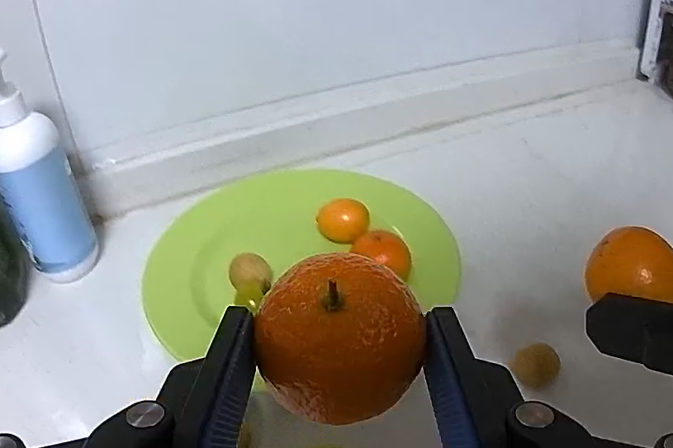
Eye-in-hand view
(1) Given the location of the lime green plate at (263, 213), what camera-frame translation (left/right, up/down, forward/back) would bring the brown round fruit at (337, 332) to it? [m]
Solution: 0.061 metres left; 0.011 metres up; 0.308 metres forward
(2) Do you think the brown round fruit at (337, 332) is too wide for the gripper fingers if they open to 0.05 metres? Return a boolean.
Solution: False
